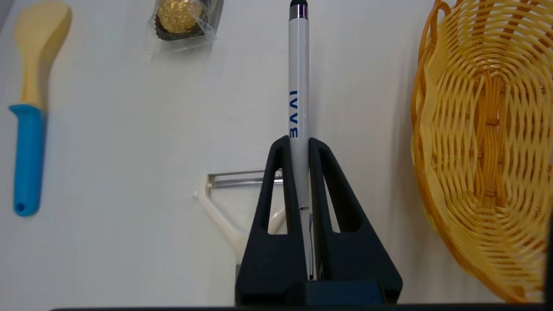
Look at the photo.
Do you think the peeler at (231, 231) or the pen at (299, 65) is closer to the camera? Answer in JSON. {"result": "pen"}
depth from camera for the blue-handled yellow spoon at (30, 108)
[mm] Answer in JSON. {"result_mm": 211}
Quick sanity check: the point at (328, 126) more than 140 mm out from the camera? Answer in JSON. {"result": true}
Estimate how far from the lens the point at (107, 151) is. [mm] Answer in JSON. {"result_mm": 209}
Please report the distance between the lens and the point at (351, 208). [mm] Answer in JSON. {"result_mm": 94}
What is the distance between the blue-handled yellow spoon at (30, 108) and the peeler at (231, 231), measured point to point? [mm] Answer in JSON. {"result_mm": 183}
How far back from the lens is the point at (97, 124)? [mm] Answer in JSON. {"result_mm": 215}
